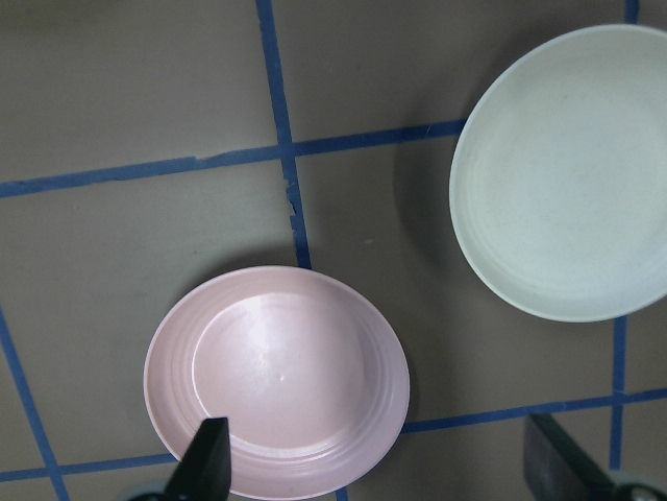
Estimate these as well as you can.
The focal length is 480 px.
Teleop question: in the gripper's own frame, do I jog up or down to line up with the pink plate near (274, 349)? Down
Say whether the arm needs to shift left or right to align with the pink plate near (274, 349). Left
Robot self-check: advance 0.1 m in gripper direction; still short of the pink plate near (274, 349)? Yes
